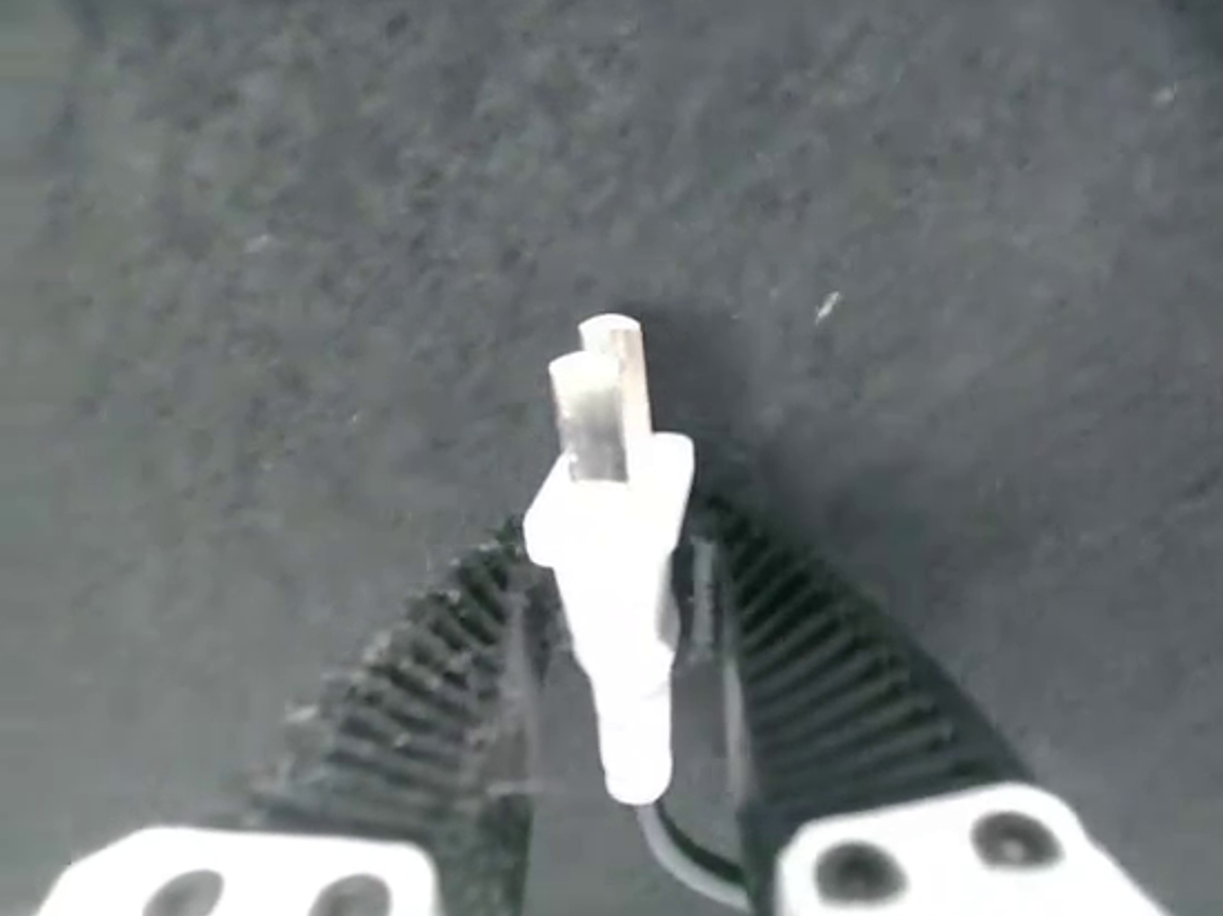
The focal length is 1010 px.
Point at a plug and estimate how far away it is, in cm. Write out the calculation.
Location: (605, 503)
Endpoints: (530, 552), (670, 562)
Size in the image = √((670 - 530)² + (562 - 552)²) = 140 px
True size ≈ 1.5 cm
Depth = focal length × true size / size in the image = 1010 × 1.5 / 140 = 10.8 cm
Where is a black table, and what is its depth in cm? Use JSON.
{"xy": [1068, 203], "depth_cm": 10.8}
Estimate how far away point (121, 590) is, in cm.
12.7
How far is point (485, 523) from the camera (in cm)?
12.2
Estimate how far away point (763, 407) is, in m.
0.116
